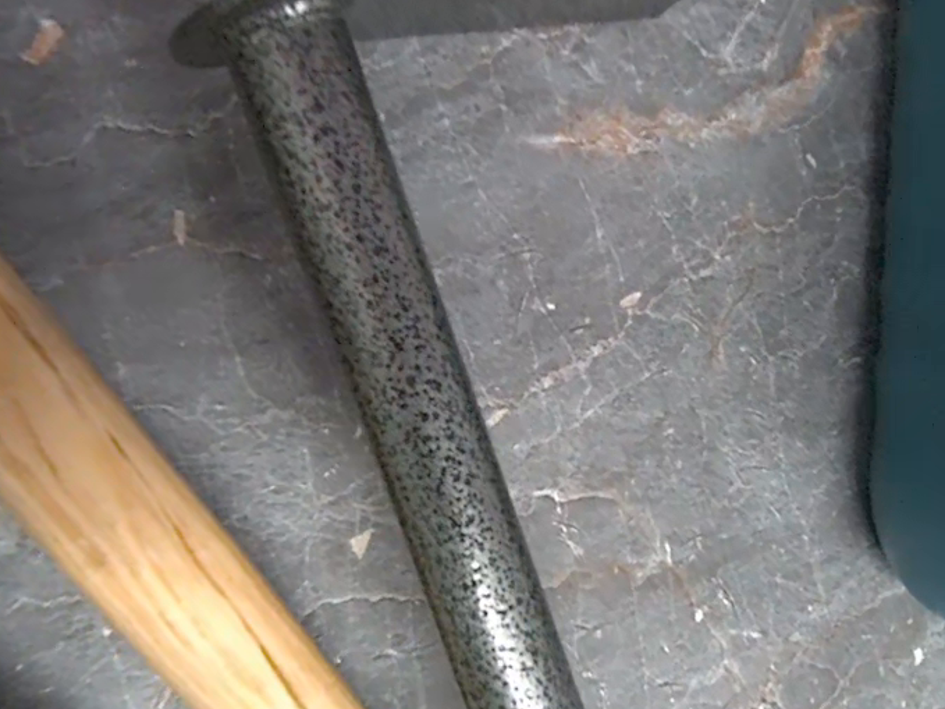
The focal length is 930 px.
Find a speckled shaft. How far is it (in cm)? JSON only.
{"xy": [297, 71], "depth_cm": 15.5}
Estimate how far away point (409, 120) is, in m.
0.210
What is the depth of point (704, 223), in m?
0.248
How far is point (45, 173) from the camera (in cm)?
17.6
